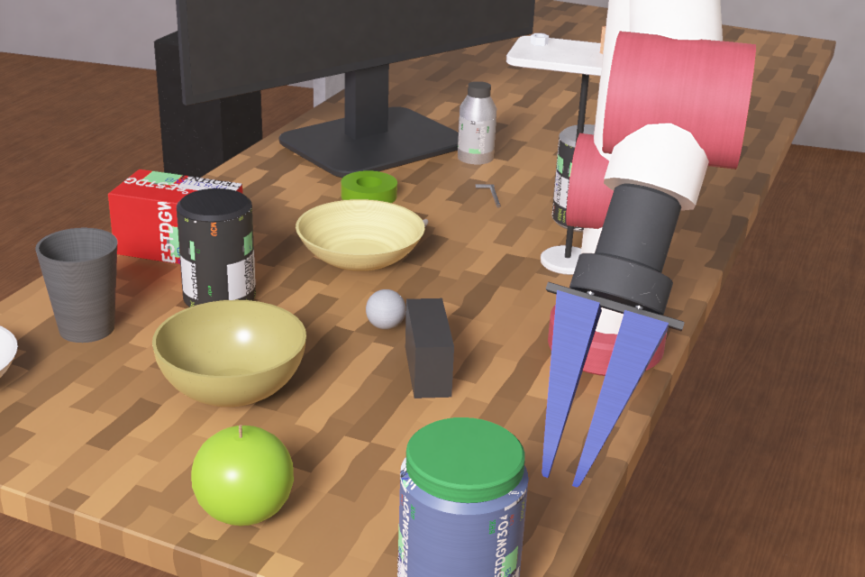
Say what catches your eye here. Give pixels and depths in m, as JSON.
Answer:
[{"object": "ball", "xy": [386, 309], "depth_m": 1.154}, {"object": "bowl", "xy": [230, 351], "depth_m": 1.110}]

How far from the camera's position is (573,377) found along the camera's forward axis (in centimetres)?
80.2

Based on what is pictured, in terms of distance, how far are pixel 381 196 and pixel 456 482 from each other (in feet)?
2.329

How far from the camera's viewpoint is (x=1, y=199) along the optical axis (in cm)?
326.6

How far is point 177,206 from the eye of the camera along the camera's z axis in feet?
3.814

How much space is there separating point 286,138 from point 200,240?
474 mm

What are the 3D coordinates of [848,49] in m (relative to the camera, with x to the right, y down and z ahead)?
(1.291, -0.743, 3.676)

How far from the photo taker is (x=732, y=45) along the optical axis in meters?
0.805

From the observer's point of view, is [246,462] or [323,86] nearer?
[246,462]

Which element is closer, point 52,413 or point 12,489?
point 12,489

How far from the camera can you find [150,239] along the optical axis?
1.280m

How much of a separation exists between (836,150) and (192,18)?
9.590 feet

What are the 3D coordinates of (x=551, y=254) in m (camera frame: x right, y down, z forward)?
(0.133, -0.038, 1.320)

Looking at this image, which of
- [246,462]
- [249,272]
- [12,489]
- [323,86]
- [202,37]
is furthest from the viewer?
[323,86]

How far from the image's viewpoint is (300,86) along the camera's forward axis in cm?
418.2

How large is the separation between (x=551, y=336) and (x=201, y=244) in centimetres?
35.2

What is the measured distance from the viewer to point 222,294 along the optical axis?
1.178 metres

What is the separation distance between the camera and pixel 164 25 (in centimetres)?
420.2
